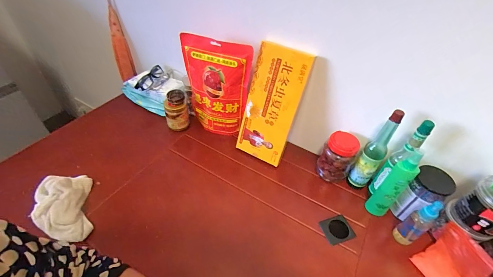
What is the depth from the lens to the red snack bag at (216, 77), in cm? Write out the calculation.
Edges: (214, 39), (215, 133)
Physical size across the line of sight ≈ 26.3 cm
Apparent size = sqrt((215 - 214)^2 + (133 - 39)^2) = 94 px
Focal length ≈ 250 px
Depth = focal length * physical size / apparent size = 250 * 26.3 / 94 = 69.9 cm
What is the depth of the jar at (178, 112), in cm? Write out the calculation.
Edges: (173, 89), (180, 131)
Physical size across the line of sight ≈ 12.8 cm
Apparent size = sqrt((180 - 173)^2 + (131 - 89)^2) = 43 px
Depth = focal length * physical size / apparent size = 250 * 12.8 / 43 = 74.4 cm
